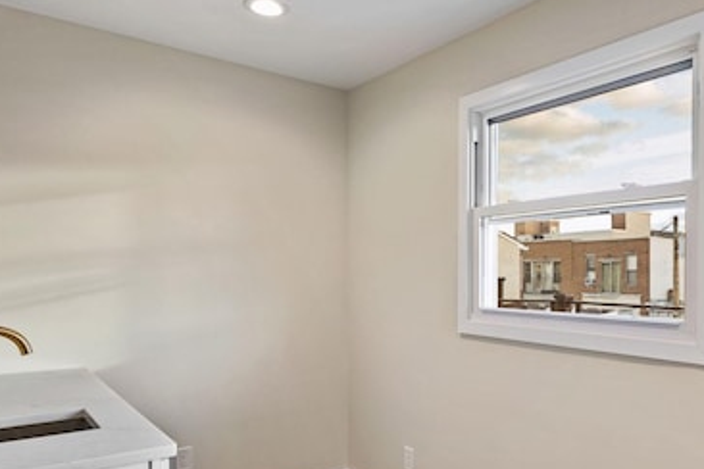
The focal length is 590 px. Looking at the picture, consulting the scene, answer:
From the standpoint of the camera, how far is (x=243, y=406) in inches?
125

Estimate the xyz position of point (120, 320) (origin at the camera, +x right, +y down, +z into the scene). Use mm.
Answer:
(-1050, 411, 2931)

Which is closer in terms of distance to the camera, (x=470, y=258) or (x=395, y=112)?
(x=470, y=258)

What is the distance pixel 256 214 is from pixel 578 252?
175 cm

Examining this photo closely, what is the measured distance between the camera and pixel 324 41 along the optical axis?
2886mm

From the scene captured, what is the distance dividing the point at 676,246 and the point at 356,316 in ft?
6.45

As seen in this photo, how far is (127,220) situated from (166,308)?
0.45m

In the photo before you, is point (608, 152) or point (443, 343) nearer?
point (608, 152)

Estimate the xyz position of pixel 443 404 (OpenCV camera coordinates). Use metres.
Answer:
(0.44, 0.80, 2.69)

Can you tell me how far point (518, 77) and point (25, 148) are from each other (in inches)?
82.7

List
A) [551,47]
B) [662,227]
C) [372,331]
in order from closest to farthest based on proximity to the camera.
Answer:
[662,227] → [551,47] → [372,331]

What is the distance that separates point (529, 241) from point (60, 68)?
7.16 ft

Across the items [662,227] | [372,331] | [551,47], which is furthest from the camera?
[372,331]

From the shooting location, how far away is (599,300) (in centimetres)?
205

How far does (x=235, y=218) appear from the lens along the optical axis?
3.21m

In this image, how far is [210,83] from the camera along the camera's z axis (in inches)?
126

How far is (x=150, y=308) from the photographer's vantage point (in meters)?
3.00

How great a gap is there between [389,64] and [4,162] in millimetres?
1759

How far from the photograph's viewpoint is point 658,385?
5.63ft

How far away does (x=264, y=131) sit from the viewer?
131 inches

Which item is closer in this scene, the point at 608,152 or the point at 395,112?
the point at 608,152

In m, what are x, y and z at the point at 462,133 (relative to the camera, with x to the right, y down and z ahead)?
(0.51, -0.45, 2.65)

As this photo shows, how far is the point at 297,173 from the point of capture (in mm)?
3397
